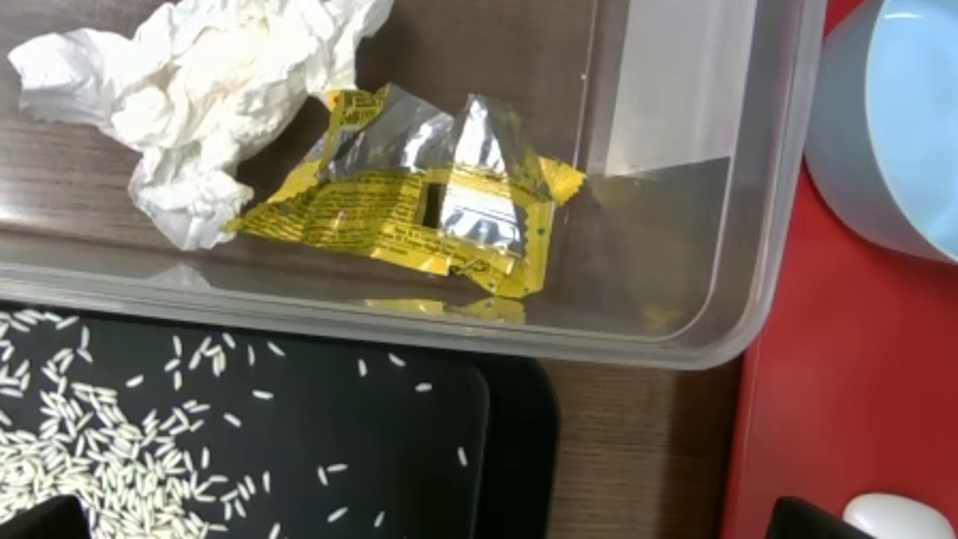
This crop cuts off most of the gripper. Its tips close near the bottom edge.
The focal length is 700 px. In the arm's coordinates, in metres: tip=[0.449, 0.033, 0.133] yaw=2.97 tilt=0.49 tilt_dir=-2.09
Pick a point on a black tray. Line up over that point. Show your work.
Black tray: pixel (353, 420)
Spot straight below the gripper: (356, 390)
Offset right in the image ≈ 0.000 m
Offset up in the image ≈ -0.010 m
Image right, in the arm's axes = (cos(yaw), sin(yaw)) = (cos(2.97), sin(2.97)) = (-0.985, 0.171)
Image up, in the arm's axes = (-sin(yaw), cos(yaw)) = (-0.171, -0.985)
Move = offset right * image right + offset up * image up = 0.000 * (-0.985, 0.171) + (-0.010) * (-0.171, -0.985) = (0.002, 0.010) m
Target = tip + move = (0.449, 0.033) + (0.002, 0.010) = (0.451, 0.043) m
Length of the move = sqrt(0.002^2 + 0.010^2) = 0.010 m
Lined up to begin with (within 0.02 m)? 0.010 < 0.02, so yes
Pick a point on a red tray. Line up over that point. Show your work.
Red tray: pixel (886, 409)
Spot straight below the gripper: (356, 390)
Offset right in the image ≈ 0.211 m
Offset up in the image ≈ -0.013 m
Image right, in the arm's axes = (cos(yaw), sin(yaw)) = (cos(2.97), sin(2.97)) = (-0.985, 0.171)
Image up, in the arm's axes = (-sin(yaw), cos(yaw)) = (-0.171, -0.985)
Move = offset right * image right + offset up * image up = 0.211 * (-0.985, 0.171) + (-0.013) * (-0.171, -0.985) = (-0.206, 0.049) m
Target = tip + move = (0.449, 0.033) + (-0.206, 0.049) = (0.243, 0.082) m
Length of the move = sqrt((-0.206)^2 + 0.049^2) = 0.212 m
Lined up to begin with (within 0.02 m)? 0.212 >= 0.02, so no
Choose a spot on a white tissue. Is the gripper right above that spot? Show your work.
White tissue: pixel (191, 90)
Spot straight below the gripper: (356, 390)
Offset right in the image ≈ -0.049 m
Offset up in the image ≈ 0.088 m
Image right, in the arm's axes = (cos(yaw), sin(yaw)) = (cos(2.97), sin(2.97)) = (-0.985, 0.171)
Image up, in the arm's axes = (-sin(yaw), cos(yaw)) = (-0.171, -0.985)
Move = offset right * image right + offset up * image up = -0.049 * (-0.985, 0.171) + 0.088 * (-0.171, -0.985) = (0.033, -0.095) m
Target = tip + move = (0.449, 0.033) + (0.033, -0.095) = (0.482, -0.062) m
Length of the move = sqrt(0.033^2 + (-0.095)^2) = 0.101 m
Lined up (within 0.02 m)? 0.101 >= 0.02, so no
